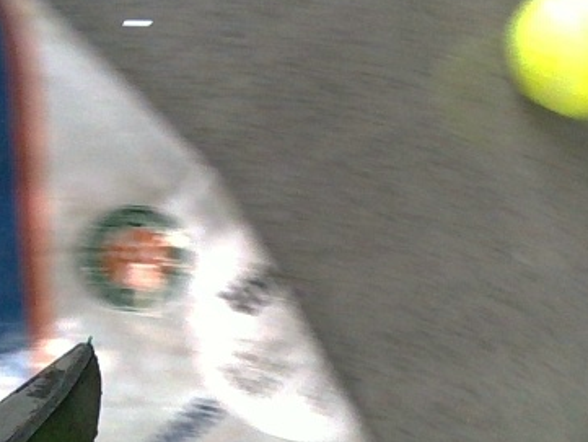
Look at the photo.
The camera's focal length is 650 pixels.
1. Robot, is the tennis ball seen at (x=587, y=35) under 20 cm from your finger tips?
no
